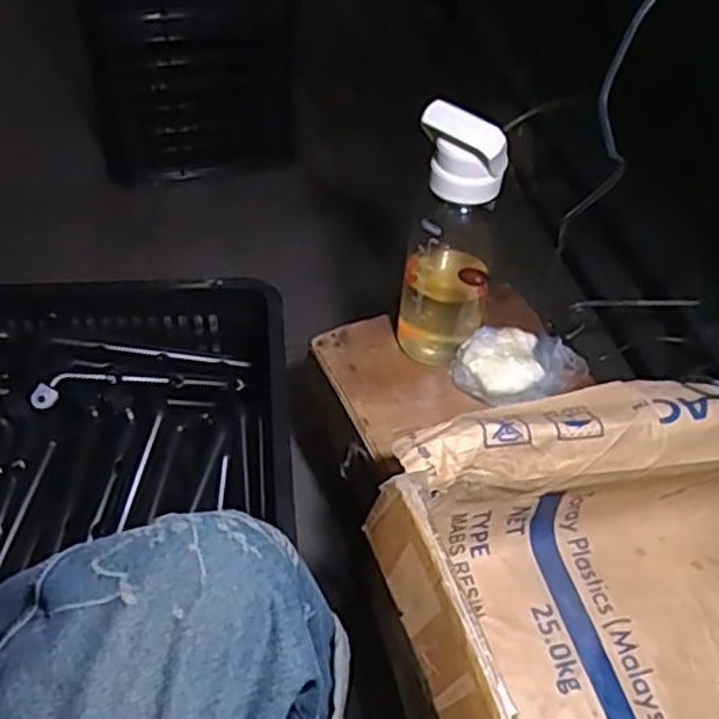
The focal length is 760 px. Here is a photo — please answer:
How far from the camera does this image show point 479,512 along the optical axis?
661 mm

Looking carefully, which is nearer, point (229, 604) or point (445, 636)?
point (229, 604)

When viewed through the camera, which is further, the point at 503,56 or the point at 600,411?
the point at 503,56

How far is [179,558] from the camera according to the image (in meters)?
0.44

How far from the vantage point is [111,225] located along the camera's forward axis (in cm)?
123.2

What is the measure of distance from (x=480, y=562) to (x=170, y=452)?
0.32 metres

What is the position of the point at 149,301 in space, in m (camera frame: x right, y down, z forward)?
(-0.218, -0.060, 0.789)

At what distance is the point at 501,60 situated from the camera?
55.04 inches

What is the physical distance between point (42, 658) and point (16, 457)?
13.73 inches

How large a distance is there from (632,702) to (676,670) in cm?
4.7

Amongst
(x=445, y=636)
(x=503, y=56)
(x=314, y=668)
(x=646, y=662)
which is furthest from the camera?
(x=503, y=56)

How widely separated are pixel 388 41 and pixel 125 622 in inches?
44.86

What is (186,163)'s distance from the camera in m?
1.32

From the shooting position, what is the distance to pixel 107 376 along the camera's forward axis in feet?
2.55

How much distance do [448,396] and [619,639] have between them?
0.921ft

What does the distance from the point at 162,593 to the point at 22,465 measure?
0.35 meters

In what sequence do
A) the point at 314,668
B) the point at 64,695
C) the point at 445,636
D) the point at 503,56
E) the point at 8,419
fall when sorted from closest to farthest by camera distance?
1. the point at 64,695
2. the point at 314,668
3. the point at 445,636
4. the point at 8,419
5. the point at 503,56

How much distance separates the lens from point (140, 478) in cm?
74.7

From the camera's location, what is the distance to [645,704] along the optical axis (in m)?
0.61

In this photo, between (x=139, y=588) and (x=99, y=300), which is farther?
(x=99, y=300)

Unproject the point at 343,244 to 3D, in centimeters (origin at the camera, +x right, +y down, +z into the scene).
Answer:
(-2.6, -19.2, 127.1)

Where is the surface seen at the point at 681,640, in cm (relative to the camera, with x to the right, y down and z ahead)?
(27.3, 23.8, 64.3)

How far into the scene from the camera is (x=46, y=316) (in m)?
0.78
